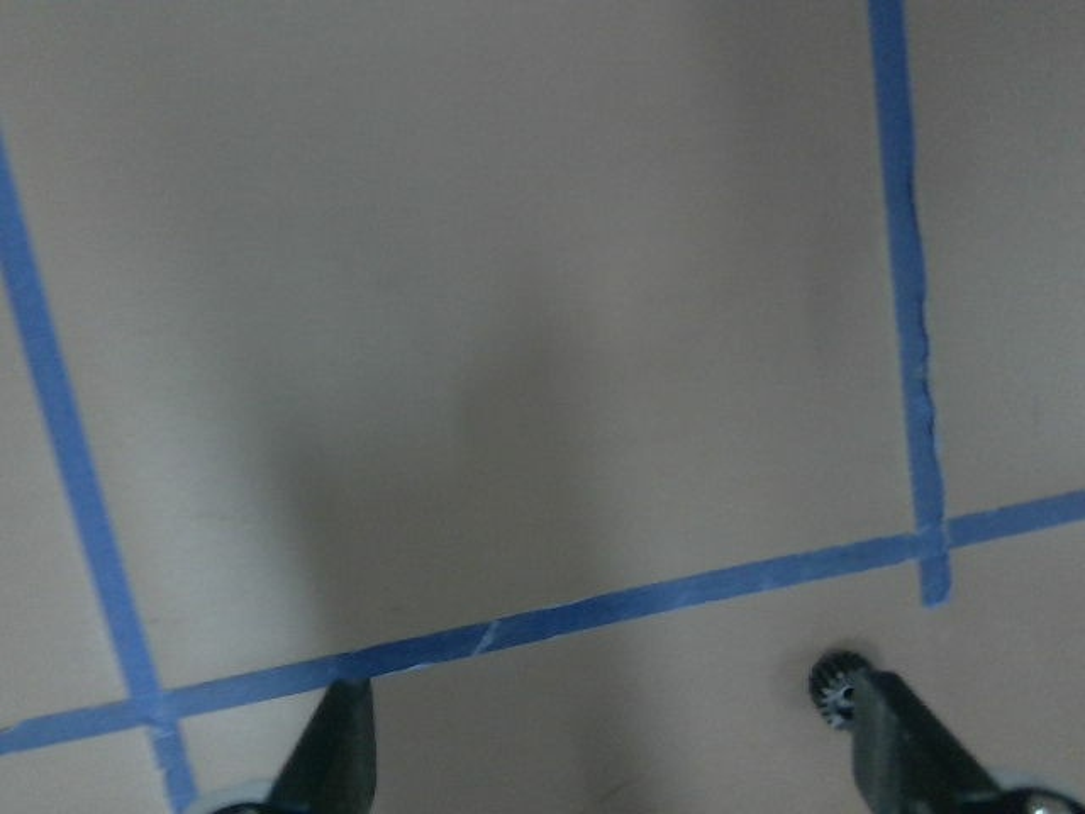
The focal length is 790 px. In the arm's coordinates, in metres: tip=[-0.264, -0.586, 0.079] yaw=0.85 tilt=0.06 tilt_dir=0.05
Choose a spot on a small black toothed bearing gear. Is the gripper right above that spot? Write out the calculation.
Small black toothed bearing gear: at (834, 670)
Where the gripper would land: (579, 559)
Offset right in the picture ≈ 0.080 m
Offset up in the picture ≈ -0.039 m
Picture right, in the arm's axes = (cos(yaw), sin(yaw)) = (cos(0.85), sin(0.85)) = (0.660, 0.751)
Picture up, in the arm's axes = (-sin(yaw), cos(yaw)) = (-0.751, 0.660)
Move = offset right × picture right + offset up × picture up = 0.080 × (0.660, 0.751) + (-0.039) × (-0.751, 0.660) = (0.082, 0.034) m
Target = tip + move = (-0.264, -0.586) + (0.082, 0.034) = (-0.182, -0.552) m
Length of the move = √(0.082² + 0.034²) = 0.089 m
Lined up (within 0.02 m)? 0.089 ≥ 0.02, so no
